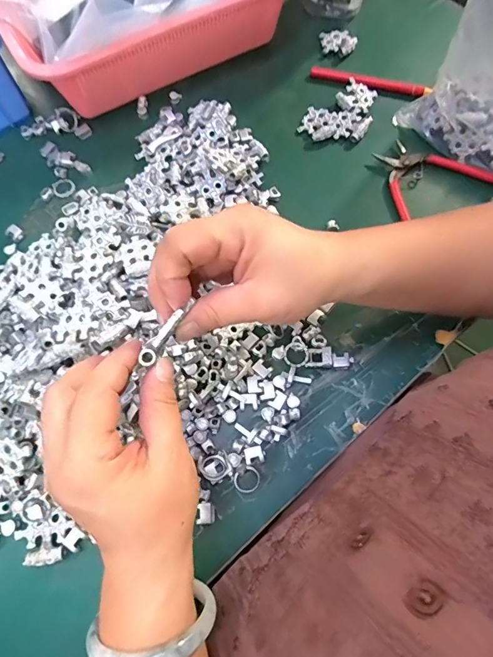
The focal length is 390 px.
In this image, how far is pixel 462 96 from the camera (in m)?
0.373

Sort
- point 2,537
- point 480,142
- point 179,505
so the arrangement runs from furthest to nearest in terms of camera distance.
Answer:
point 480,142 > point 2,537 > point 179,505

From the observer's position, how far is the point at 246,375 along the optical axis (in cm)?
32.3

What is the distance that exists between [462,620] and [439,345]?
0.755 ft

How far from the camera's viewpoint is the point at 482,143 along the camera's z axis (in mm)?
370

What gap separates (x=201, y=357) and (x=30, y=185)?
262mm

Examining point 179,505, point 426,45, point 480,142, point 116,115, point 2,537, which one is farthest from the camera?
point 426,45

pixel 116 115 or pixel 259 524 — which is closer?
pixel 259 524

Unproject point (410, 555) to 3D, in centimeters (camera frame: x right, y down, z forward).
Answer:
(7.1, 9.8, 17.0)

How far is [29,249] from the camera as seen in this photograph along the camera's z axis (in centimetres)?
37.1

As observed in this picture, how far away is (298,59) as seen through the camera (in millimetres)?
459

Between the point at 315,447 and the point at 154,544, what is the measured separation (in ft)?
0.516

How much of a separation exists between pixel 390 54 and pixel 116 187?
1.335ft

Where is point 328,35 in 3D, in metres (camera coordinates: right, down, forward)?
(0.095, -0.337, 0.453)

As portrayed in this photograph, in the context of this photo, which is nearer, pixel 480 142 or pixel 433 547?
pixel 433 547

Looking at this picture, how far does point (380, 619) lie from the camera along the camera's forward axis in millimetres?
157

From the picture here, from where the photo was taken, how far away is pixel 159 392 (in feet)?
0.698

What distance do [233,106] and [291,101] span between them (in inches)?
2.54

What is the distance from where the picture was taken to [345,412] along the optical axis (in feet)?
1.047

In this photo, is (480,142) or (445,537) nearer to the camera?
(445,537)

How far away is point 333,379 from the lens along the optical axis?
1.076 ft

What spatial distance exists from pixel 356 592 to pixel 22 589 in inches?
10.06

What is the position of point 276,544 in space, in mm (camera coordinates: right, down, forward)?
(18, 129, 236)
